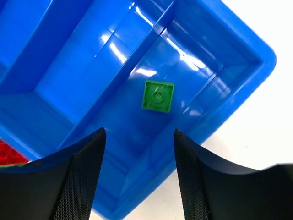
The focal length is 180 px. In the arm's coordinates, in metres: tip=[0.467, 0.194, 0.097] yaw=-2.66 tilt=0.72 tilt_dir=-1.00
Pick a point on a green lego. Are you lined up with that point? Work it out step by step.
Green lego: at (158, 95)
Spot straight below the gripper: (146, 115)
Error right in the image ~ 0.014 m
Error up in the image ~ 0.027 m
Image right, in the arm's axes = (cos(yaw), sin(yaw)) = (cos(-2.66), sin(-2.66)) = (-0.886, -0.463)
Image up, in the arm's axes = (-sin(yaw), cos(yaw)) = (0.463, -0.886)
Move = error right * image right + error up * image up = 0.014 * (-0.886, -0.463) + 0.027 * (0.463, -0.886) = (0.000, -0.030) m
New position = tip + move = (0.467, 0.194) + (0.000, -0.030) = (0.467, 0.164) m
Length of the move = sqrt(0.000**2 + (-0.030)**2) = 0.030 m
Lined up (within 0.02 m)? 0.030 >= 0.02, so no
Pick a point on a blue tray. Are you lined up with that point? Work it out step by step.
Blue tray: at (238, 50)
Spot straight below the gripper: (146, 115)
Error right in the image ~ 0.082 m
Error up in the image ~ 0.069 m
Image right, in the arm's axes = (cos(yaw), sin(yaw)) = (cos(-2.66), sin(-2.66)) = (-0.886, -0.463)
Image up, in the arm's axes = (-sin(yaw), cos(yaw)) = (0.463, -0.886)
Move = error right * image right + error up * image up = 0.082 * (-0.886, -0.463) + 0.069 * (0.463, -0.886) = (-0.041, -0.099) m
New position = tip + move = (0.467, 0.194) + (-0.041, -0.099) = (0.426, 0.095) m
Length of the move = sqrt((-0.041)**2 + (-0.099)**2) = 0.107 m
Lined up (within 0.02 m)? 0.107 >= 0.02, so no
